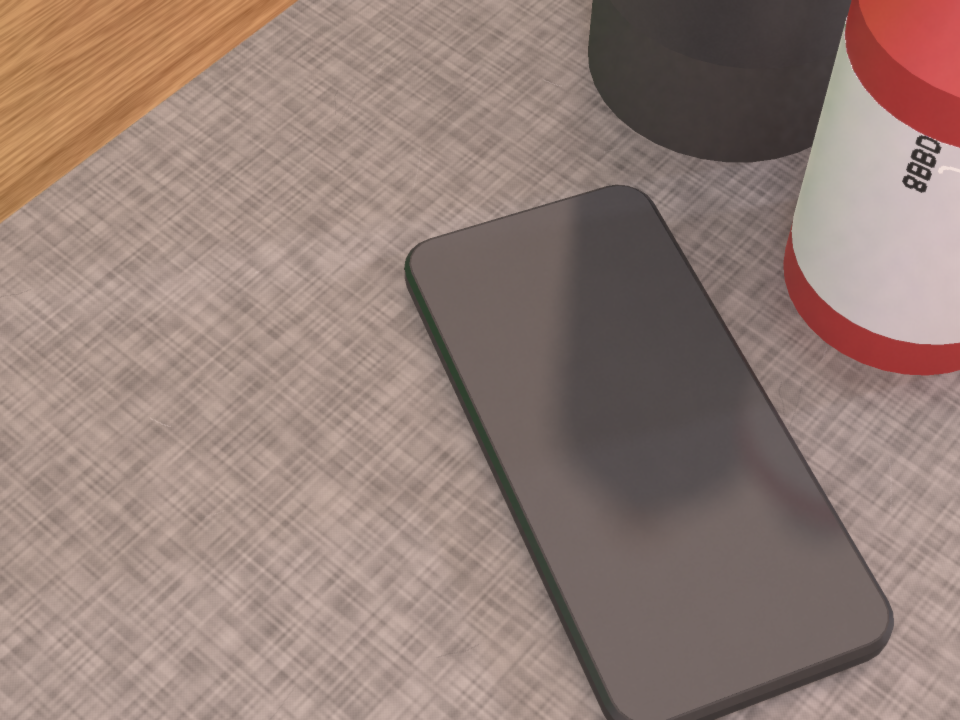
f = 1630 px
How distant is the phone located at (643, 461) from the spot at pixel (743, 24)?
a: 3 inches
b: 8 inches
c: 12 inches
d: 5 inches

d: 5 inches

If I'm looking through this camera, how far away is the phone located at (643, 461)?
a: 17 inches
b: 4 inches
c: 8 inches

a: 17 inches

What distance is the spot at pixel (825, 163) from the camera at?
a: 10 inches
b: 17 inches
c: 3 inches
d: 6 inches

b: 17 inches

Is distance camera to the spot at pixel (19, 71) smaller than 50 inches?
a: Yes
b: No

b: No

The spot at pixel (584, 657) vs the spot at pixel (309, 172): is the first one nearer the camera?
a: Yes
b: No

a: Yes

